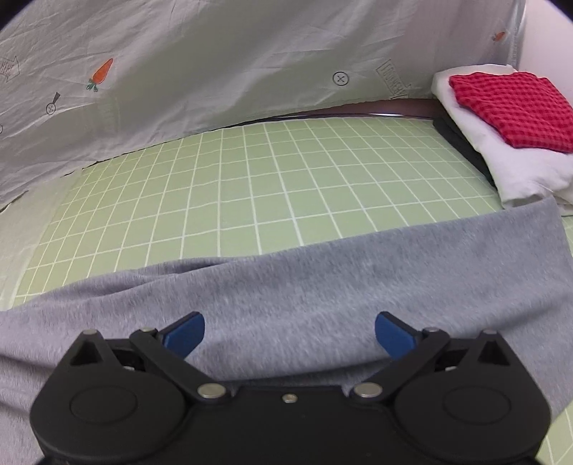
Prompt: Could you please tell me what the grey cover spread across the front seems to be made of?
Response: It seems to be made of soft fabric.

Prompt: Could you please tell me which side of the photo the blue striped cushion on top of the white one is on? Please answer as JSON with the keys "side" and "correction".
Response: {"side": "right", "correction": "The item on top of the white cushion is red with a checked pattern, not blue and striped."}

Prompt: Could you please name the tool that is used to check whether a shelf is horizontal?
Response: A spirit level

Prompt: Find the depth of the mat @ [250, 179]. [mm] No need to be exact. Just the number.
Response: 323

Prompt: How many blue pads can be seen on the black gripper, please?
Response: There are two blue pads on the gripper.

